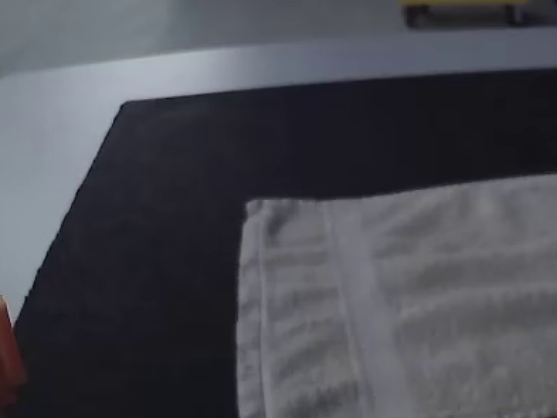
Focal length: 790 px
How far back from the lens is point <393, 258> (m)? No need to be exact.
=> 0.53 metres
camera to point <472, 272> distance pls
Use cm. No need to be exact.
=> 50 centimetres
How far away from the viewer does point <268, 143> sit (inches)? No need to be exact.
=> 28 inches
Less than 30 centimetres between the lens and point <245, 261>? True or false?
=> false
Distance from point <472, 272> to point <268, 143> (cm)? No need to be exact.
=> 28 centimetres
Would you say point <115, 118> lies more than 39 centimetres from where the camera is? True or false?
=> true
